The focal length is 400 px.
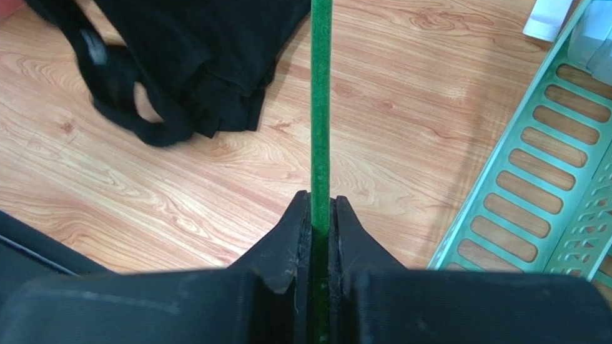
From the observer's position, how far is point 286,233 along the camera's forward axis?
0.102m

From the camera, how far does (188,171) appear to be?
0.434 metres

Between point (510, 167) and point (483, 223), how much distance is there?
5.7cm

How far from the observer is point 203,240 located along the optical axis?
41.2 centimetres

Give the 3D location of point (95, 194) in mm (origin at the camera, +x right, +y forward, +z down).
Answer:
(-231, 455, 24)

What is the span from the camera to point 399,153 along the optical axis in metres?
0.383

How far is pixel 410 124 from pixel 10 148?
0.472 m

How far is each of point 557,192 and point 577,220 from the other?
31mm

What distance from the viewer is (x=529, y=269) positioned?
1.089 ft

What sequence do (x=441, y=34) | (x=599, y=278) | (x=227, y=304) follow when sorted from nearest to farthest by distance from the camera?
(x=227, y=304), (x=599, y=278), (x=441, y=34)

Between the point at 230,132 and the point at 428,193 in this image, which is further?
the point at 230,132

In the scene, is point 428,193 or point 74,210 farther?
point 74,210

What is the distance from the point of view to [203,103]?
40.6cm

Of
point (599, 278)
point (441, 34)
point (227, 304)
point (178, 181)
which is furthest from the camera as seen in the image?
point (178, 181)

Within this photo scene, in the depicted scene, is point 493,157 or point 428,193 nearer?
point 493,157

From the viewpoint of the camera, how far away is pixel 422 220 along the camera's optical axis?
365 mm

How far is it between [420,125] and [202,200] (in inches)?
9.17

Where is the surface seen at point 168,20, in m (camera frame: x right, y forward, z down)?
(-0.134, 0.394, -0.149)

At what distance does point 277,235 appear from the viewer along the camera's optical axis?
10.0cm

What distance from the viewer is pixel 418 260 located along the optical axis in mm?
359

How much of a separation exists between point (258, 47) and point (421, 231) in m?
0.242

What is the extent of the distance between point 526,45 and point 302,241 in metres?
0.379

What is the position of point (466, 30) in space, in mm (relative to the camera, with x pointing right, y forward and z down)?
(163, 392, -143)
